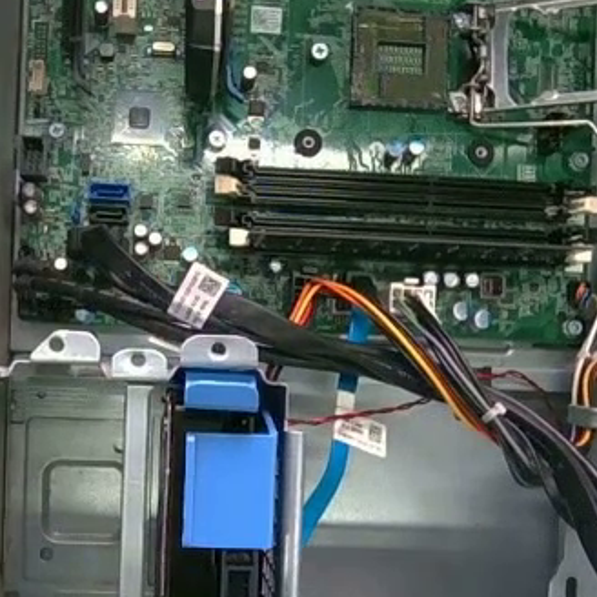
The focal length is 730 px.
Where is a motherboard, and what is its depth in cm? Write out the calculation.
Pixel: (244, 104)
Opposite edges: (19, 137), (592, 141)
Span in the image = sqrt((592 - 19)**2 + (141 - 137)**2) = 573 px
Actual span ~ 24.5 cm
Distance from the camera = focal length * actual span / span in the image = 730 * 24.5 / 573 = 31.2 cm
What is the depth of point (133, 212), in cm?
30.1
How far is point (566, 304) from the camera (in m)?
0.312
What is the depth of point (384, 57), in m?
0.307
